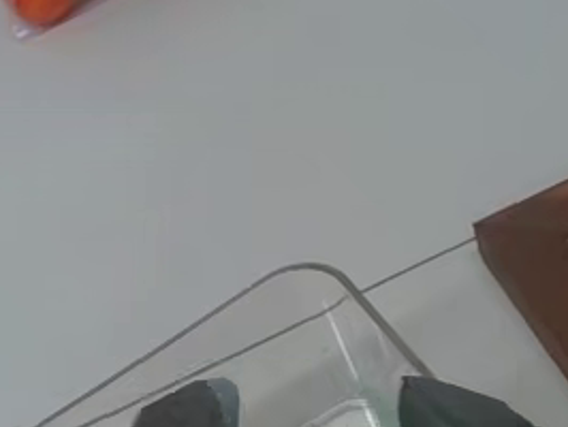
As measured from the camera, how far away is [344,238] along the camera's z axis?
273 mm

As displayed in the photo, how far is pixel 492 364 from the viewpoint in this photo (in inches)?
8.61

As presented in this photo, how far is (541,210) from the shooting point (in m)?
0.24

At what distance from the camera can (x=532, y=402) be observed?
0.677 feet

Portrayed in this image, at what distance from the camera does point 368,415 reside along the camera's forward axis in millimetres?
219

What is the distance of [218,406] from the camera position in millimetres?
90

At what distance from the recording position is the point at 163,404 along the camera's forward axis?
92 millimetres

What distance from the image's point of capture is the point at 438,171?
0.28m
